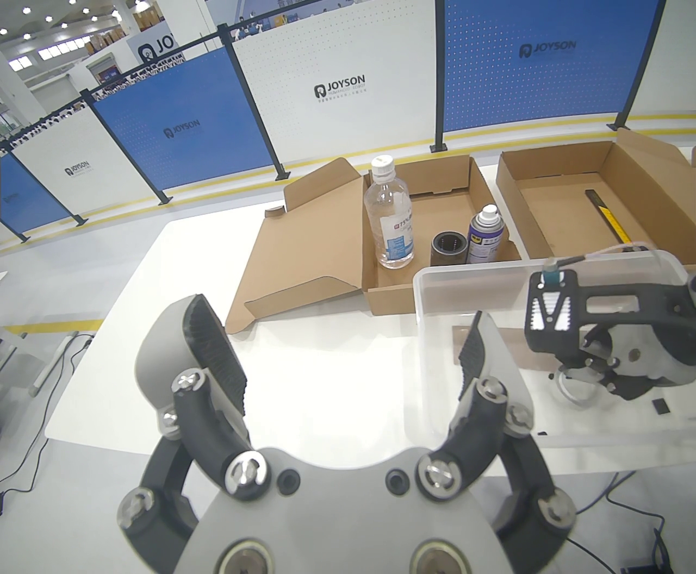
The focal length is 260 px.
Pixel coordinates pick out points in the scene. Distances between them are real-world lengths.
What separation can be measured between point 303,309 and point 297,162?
99.47 inches

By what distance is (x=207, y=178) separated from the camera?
2.773 metres

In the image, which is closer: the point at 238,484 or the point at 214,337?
the point at 238,484

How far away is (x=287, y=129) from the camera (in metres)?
2.300

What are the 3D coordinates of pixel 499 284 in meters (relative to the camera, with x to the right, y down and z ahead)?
(0.197, -0.018, 0.323)

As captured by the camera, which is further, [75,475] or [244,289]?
[75,475]

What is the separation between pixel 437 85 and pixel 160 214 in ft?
9.658

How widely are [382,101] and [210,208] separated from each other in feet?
6.131

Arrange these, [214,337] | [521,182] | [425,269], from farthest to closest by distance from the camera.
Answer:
[521,182] > [425,269] > [214,337]

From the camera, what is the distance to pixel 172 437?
80 mm

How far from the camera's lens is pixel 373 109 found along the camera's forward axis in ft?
6.906

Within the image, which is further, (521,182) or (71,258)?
(71,258)

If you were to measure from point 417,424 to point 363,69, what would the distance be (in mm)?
2462

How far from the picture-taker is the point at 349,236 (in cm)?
44.8

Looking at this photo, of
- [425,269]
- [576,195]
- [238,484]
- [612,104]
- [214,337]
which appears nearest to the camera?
[238,484]

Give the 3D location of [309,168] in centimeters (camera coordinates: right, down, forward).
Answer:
(-32.9, -126.7, 251.5)

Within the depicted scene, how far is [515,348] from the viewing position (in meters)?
0.337

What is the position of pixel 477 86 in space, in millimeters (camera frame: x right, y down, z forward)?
(1028, -1632, 1895)

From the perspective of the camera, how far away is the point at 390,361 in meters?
0.368

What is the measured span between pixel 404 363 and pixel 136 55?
11.325 feet

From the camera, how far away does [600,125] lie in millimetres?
1912

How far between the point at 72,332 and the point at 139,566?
186.0 centimetres

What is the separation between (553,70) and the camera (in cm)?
172.5
